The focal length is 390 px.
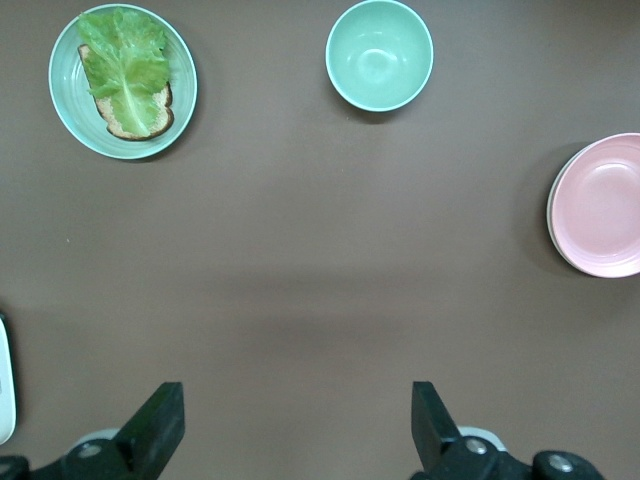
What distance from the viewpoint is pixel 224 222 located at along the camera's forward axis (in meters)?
0.563

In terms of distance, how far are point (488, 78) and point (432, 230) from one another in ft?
0.731

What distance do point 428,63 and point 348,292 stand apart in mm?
325

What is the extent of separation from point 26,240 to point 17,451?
0.342m

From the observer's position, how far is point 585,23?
521 mm

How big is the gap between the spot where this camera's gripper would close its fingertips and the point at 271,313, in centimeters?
42.3

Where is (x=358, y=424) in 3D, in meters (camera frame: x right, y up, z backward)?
(0.055, -0.281, -0.602)

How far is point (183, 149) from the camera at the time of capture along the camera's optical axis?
1.806ft

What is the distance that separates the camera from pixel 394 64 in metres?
0.515

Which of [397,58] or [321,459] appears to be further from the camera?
[321,459]

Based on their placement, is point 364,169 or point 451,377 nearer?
point 364,169

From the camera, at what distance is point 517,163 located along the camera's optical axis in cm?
54.7

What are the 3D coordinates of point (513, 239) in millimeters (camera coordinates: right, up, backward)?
(277, 7, -561)

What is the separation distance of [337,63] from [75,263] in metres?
0.476

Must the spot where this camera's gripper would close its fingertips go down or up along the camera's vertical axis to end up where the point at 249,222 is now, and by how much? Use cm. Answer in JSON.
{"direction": "up", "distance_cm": 9.4}

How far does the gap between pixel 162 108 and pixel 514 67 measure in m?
0.487

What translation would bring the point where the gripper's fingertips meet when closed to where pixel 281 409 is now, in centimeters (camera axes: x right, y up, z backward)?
(-5.4, -19.4, -43.6)

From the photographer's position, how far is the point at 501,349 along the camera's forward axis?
0.583m

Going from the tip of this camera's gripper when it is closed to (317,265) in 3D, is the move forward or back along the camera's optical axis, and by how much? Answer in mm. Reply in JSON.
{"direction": "forward", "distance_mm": 405}

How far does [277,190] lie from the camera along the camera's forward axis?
1.823 feet

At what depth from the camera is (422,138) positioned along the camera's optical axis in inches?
21.42

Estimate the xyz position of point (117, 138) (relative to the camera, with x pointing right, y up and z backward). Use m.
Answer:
(-0.290, 0.149, -0.542)

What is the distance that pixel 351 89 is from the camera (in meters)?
0.518

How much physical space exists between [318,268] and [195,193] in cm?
20.8
